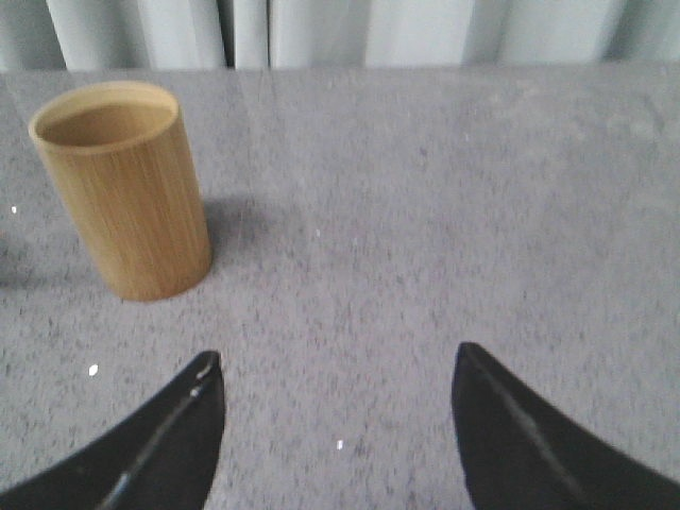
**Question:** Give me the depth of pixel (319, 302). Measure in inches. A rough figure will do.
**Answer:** Somewhere near 14in.

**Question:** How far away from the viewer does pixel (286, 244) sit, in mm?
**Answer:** Close to 411mm.

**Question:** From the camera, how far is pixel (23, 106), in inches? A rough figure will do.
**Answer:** The camera is 22in from pixel (23, 106).

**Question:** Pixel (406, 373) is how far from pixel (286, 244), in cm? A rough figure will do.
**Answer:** Around 14cm, point to point.

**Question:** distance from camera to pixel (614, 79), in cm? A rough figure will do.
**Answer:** 62cm from the camera.

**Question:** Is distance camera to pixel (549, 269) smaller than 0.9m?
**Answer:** Yep

